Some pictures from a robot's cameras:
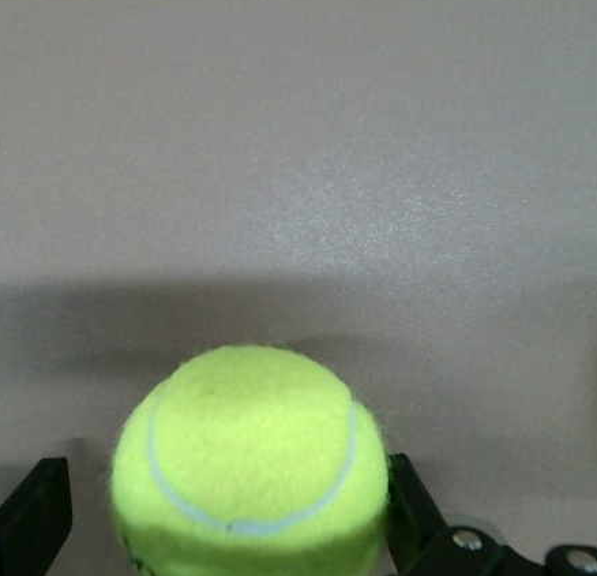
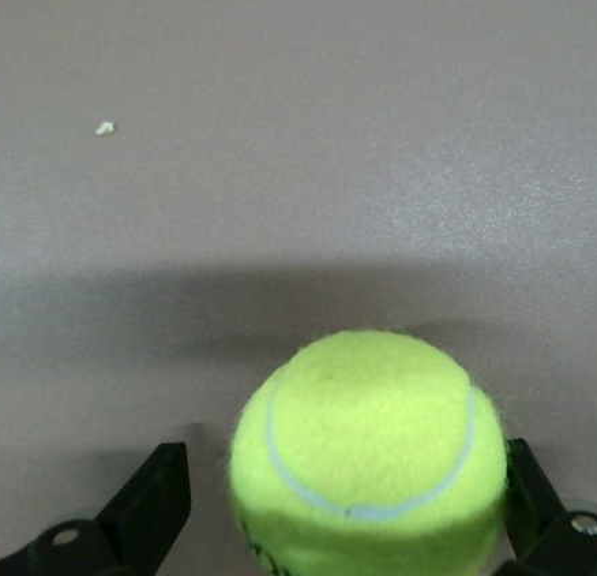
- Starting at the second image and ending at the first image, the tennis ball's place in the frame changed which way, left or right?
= left
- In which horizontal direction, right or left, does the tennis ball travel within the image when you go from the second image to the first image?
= left
